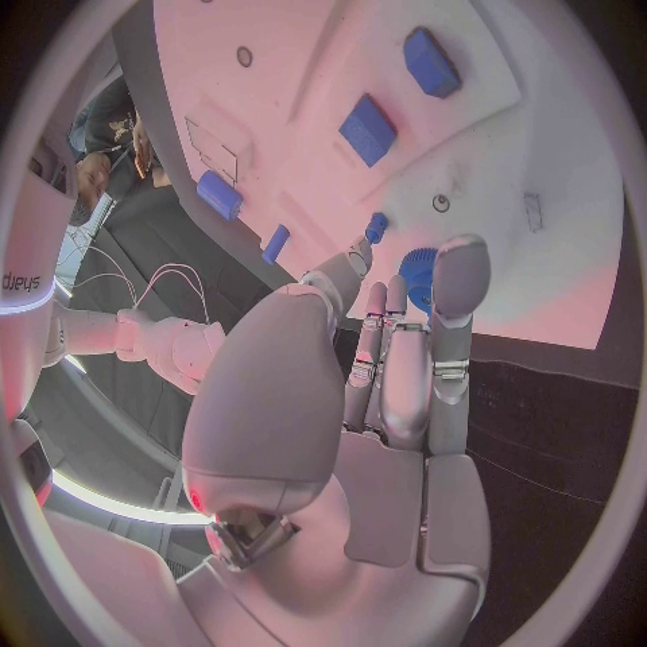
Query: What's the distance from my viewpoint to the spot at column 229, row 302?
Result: 110.4 cm.
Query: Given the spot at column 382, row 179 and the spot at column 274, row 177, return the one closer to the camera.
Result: The spot at column 382, row 179.
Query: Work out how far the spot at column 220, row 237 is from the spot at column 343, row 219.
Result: 54.3 cm.
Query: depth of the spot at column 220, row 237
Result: 52.4 cm.
